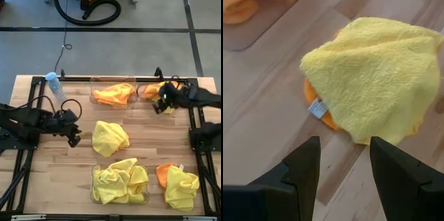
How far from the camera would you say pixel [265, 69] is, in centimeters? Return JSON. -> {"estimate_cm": 27.8}
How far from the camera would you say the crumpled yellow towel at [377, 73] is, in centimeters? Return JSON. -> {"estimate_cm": 23.6}
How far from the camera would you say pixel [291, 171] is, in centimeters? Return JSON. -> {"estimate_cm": 6.6}
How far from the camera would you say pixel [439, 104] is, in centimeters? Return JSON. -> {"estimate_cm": 31.7}
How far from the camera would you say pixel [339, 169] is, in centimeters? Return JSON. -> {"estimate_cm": 26.0}
